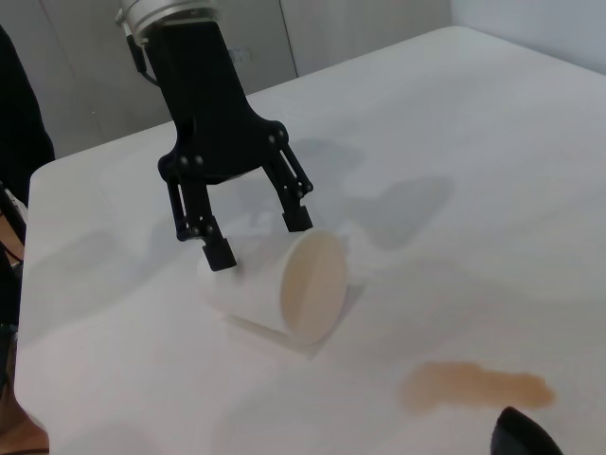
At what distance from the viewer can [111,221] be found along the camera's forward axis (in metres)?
0.54

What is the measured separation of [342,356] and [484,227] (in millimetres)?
157

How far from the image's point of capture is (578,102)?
0.56m

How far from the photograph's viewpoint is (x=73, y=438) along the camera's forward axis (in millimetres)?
345

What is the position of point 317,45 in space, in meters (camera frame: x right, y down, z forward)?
(0.023, -0.514, 1.619)

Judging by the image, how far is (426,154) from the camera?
536 millimetres

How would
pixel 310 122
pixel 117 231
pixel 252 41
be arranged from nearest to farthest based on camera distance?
pixel 117 231 < pixel 310 122 < pixel 252 41

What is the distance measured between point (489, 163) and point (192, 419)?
1.070 ft

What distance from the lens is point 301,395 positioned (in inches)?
13.34

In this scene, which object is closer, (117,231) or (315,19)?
(117,231)

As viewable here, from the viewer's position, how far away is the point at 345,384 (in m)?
0.34

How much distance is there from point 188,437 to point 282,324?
3.24 inches

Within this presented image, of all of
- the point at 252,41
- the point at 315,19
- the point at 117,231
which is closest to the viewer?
the point at 117,231

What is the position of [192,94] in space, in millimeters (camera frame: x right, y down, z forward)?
(-65, -75, 319)

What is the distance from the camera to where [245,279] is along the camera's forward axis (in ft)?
1.15

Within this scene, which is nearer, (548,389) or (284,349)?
(548,389)

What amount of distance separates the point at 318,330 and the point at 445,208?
0.16 meters

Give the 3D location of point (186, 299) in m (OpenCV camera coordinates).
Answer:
(-0.092, 0.052, 0.429)

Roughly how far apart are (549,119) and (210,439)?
419mm

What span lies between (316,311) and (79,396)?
0.16 metres

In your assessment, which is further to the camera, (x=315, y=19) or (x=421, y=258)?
(x=315, y=19)

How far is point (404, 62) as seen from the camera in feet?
2.40

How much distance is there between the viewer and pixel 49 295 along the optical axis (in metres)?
0.47
